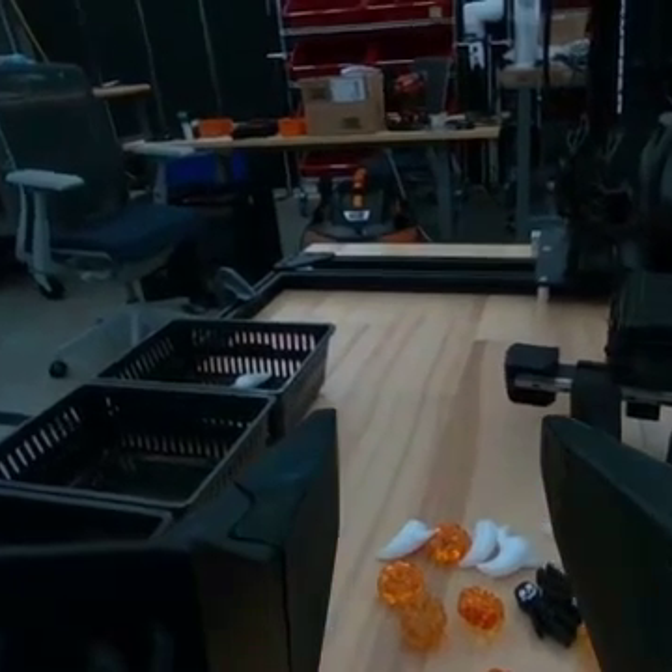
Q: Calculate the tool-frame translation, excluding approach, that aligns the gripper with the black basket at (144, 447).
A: Left by 20.8 cm and down by 16.5 cm.
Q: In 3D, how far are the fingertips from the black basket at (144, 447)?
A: Around 39.0 cm.
